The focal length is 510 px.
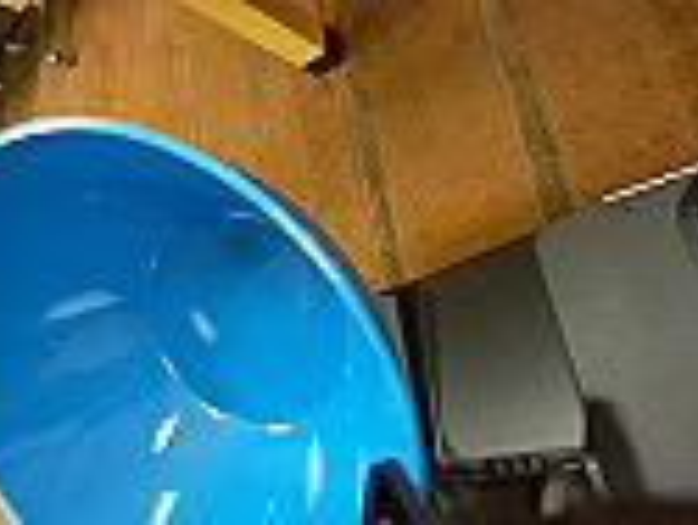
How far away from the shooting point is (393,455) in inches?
6.23

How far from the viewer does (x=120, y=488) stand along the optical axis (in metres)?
0.179

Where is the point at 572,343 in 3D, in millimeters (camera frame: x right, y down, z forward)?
(219, 80, 505)

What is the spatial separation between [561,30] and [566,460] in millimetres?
666

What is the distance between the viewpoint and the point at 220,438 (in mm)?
194

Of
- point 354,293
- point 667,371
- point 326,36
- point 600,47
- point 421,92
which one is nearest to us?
point 354,293

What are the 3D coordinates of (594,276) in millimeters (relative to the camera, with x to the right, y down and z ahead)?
(239, 14, 503)

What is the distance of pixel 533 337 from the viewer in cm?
56.6

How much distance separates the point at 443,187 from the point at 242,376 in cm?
79.6

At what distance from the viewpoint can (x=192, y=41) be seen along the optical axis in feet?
5.166

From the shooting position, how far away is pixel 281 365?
0.189 metres

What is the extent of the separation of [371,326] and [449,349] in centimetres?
53.0

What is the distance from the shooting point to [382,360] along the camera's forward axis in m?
0.138

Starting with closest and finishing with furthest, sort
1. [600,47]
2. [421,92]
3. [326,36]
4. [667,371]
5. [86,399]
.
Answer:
1. [86,399]
2. [667,371]
3. [600,47]
4. [421,92]
5. [326,36]

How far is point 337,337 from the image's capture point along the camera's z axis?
7.08 inches

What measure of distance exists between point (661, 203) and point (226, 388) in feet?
1.470

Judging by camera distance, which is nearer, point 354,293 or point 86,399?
point 354,293

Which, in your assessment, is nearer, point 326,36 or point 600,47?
point 600,47

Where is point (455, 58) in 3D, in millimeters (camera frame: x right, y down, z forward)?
(196, -379, 945)

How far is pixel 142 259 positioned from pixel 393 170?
858mm

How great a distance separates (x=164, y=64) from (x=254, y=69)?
515 mm

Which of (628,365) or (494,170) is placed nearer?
(628,365)

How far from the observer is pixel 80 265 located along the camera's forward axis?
0.182 meters
